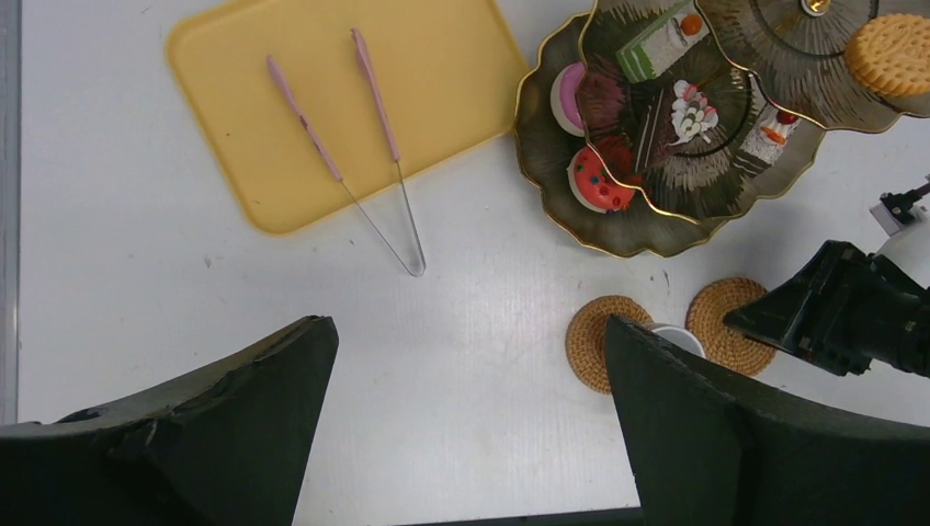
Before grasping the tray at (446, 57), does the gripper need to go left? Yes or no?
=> Yes
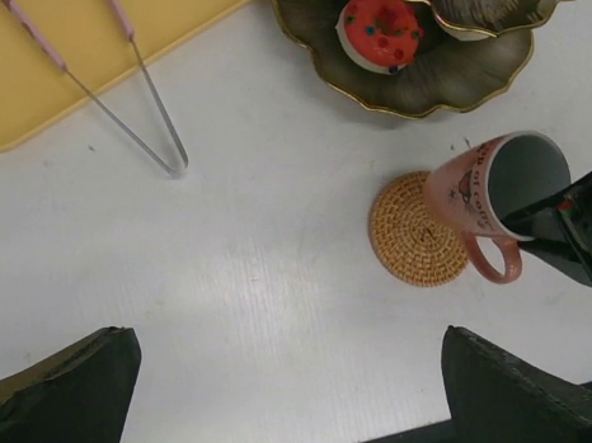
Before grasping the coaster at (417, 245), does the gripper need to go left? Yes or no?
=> No
